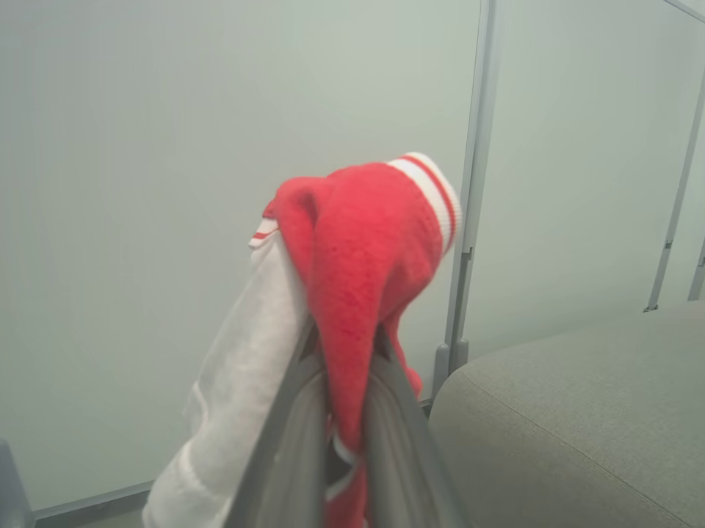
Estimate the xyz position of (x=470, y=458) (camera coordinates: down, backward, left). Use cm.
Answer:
(32.4, -57.7, -19.6)

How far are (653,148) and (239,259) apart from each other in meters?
1.386

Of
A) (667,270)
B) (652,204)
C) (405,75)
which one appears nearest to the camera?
(405,75)

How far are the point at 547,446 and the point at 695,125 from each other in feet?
4.760

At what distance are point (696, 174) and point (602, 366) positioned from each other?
119.6cm

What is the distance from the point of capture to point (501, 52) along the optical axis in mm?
836

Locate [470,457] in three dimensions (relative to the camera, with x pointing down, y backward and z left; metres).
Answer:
(0.322, -0.577, -0.196)

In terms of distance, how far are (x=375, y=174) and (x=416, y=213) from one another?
0.048 ft

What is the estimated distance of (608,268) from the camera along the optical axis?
4.100 ft

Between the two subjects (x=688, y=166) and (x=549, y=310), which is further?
(x=688, y=166)

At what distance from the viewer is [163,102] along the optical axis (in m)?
0.561

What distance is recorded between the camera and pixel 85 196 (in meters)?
0.539

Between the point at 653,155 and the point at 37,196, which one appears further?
the point at 653,155

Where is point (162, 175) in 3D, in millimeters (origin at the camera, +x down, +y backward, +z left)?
(-144, -583, 308)

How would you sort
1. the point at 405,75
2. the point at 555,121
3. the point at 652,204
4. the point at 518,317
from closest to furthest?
the point at 405,75 < the point at 555,121 < the point at 518,317 < the point at 652,204

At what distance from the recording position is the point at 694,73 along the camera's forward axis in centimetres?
119.2

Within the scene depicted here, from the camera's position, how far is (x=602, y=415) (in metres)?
0.484

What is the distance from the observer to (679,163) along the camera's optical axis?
4.218 feet

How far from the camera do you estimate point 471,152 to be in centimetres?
87.5

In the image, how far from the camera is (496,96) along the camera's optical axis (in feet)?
2.828

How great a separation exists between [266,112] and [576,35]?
0.849 m

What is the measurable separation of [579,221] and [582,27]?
0.529m
